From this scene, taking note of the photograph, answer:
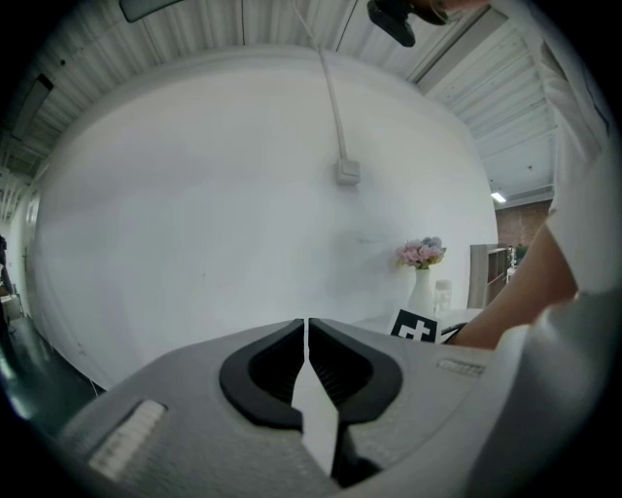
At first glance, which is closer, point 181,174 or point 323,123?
point 181,174

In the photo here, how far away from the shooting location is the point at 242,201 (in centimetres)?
46.8

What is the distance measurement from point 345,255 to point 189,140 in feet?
2.630

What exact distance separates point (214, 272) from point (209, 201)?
24.8cm

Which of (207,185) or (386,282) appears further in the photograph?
(386,282)

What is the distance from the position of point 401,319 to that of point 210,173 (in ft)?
2.182

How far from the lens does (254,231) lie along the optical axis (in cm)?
47.2

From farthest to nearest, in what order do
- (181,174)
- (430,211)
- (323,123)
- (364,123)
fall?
(430,211) > (364,123) > (323,123) > (181,174)

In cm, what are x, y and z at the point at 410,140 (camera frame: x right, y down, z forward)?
(60.0, -62.8, 64.4)

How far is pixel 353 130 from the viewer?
56.6cm

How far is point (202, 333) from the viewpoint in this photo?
0.413 m

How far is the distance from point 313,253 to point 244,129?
0.574 meters

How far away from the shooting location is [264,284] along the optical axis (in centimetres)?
46.9

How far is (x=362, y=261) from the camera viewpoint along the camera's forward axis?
1.775 feet

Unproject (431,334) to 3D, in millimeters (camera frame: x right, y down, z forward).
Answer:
(138, 98, 122)

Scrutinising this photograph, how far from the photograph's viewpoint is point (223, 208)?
45.5 cm

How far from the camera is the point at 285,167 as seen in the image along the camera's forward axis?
501mm
